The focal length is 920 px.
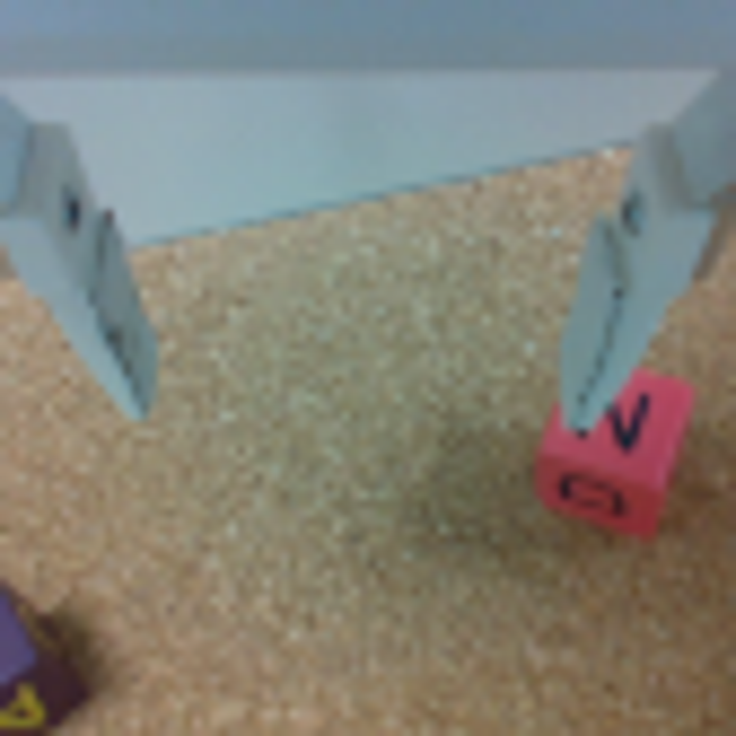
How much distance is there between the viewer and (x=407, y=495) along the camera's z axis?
0.954 feet

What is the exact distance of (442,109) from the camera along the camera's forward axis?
0.384 metres

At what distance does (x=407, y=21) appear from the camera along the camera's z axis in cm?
40.3

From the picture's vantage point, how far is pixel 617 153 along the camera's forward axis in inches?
14.17

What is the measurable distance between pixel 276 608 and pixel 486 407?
0.093 meters

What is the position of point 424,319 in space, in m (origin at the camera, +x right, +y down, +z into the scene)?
(0.017, -0.018, 0.328)

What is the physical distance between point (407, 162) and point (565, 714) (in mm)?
219

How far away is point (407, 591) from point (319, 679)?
0.115ft

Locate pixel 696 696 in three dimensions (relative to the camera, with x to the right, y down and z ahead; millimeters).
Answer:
(84, 86, 245)

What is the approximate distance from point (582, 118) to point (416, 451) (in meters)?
0.162

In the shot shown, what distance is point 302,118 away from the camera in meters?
0.395

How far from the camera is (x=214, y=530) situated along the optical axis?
29.4 cm

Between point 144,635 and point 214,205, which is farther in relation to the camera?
point 214,205

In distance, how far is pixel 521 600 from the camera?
0.873 ft

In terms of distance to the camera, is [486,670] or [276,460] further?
[276,460]

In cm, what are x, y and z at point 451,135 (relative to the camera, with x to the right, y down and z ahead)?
(3.0, -9.5, 37.6)

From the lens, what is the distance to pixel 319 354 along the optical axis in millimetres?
327

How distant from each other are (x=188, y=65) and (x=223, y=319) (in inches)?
5.72

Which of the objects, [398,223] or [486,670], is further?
[398,223]

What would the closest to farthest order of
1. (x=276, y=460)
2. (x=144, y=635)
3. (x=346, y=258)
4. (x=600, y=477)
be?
(x=600, y=477) < (x=144, y=635) < (x=276, y=460) < (x=346, y=258)

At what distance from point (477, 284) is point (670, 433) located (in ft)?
0.346

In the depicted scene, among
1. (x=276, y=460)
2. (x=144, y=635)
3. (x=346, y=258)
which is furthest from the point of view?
(x=346, y=258)

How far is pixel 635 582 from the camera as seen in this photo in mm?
264
